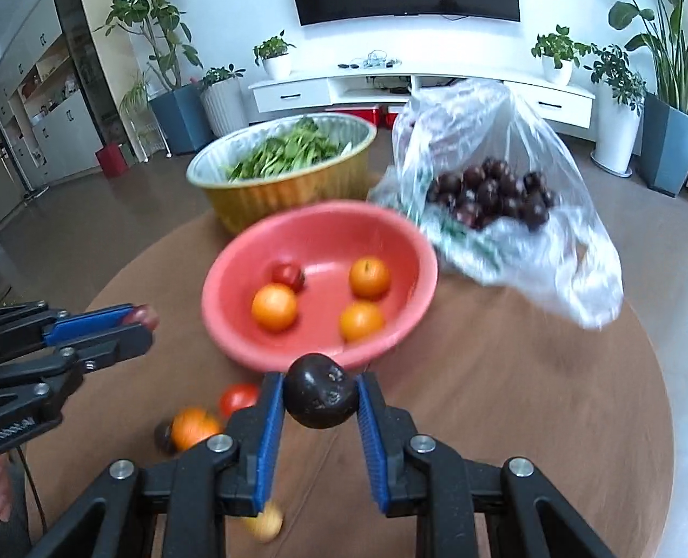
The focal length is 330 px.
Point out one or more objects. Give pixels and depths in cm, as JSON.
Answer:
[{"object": "red tomato", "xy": [288, 274], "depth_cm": 31.5}, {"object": "dark round plum", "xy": [321, 392], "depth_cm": 10.7}, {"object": "pink bowl", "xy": [221, 301], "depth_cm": 26.2}]

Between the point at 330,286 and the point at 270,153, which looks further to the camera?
the point at 270,153

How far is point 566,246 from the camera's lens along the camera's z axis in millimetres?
265

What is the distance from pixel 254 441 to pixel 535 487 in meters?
0.073

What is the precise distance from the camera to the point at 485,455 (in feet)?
0.627

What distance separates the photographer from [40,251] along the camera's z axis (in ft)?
5.602

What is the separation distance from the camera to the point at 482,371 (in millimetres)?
241

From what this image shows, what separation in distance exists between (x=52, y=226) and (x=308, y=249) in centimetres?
296.4

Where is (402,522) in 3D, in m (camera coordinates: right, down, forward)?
(0.040, 0.153, 0.167)

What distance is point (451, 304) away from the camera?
0.295 m

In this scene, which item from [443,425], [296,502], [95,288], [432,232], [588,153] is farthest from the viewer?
[588,153]

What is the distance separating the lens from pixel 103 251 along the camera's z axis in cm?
145.1

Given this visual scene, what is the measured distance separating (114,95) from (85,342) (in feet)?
10.096

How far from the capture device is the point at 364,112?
1.835 metres

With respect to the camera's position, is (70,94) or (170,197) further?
(70,94)

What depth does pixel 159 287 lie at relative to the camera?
0.369 m

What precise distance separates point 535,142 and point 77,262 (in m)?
2.070

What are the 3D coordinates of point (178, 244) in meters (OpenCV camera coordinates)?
(-0.236, -0.052, 0.433)
